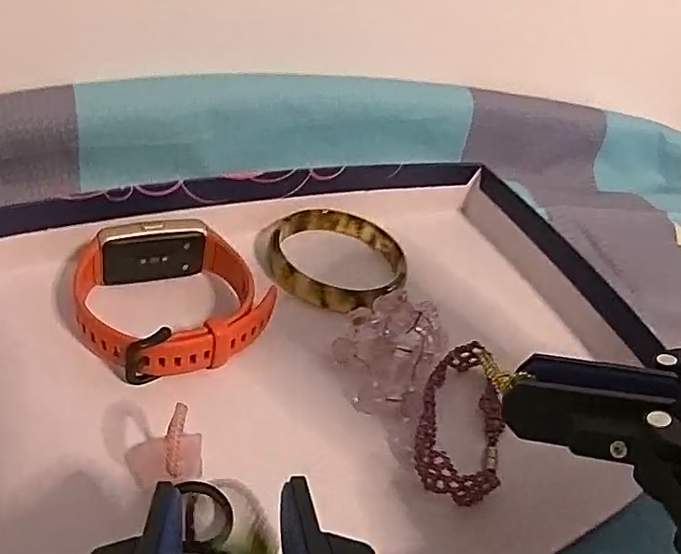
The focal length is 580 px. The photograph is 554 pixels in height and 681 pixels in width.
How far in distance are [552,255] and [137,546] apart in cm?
24.2

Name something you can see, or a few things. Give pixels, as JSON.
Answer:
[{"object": "black ring", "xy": [207, 509]}, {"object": "clear crystal bracelet", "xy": [386, 354]}, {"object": "pink ring", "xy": [170, 447]}, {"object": "mottled bangle", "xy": [335, 274]}, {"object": "orange watch", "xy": [170, 318]}]

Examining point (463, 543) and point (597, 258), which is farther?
point (597, 258)

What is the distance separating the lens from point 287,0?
290 mm

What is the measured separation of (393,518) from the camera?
0.540 feet

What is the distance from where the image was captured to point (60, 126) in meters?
0.249

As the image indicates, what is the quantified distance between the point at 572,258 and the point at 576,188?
188 mm

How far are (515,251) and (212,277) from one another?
0.523 ft

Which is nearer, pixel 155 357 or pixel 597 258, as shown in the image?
pixel 155 357

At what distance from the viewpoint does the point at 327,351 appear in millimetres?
210

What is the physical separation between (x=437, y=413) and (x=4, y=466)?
0.147 metres

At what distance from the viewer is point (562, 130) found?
433mm

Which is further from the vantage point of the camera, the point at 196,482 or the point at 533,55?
the point at 533,55

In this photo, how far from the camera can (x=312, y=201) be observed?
0.264m

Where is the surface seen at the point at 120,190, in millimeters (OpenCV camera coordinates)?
(-85, -36, 212)

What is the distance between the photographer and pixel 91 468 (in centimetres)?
15.0

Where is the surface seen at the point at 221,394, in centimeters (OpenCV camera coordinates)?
(-3.9, 3.9, 18.4)

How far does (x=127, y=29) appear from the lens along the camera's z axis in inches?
10.13
